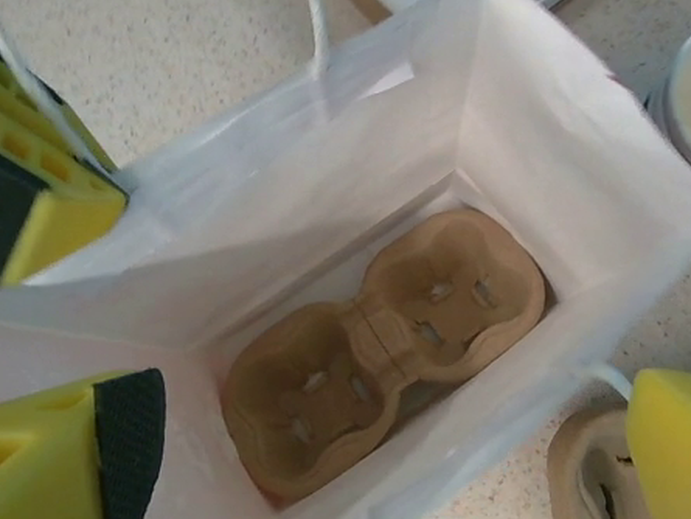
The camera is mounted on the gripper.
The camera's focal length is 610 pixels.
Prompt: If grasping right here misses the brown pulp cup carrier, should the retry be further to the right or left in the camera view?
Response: right

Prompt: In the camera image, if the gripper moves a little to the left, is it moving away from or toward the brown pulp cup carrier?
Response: away from

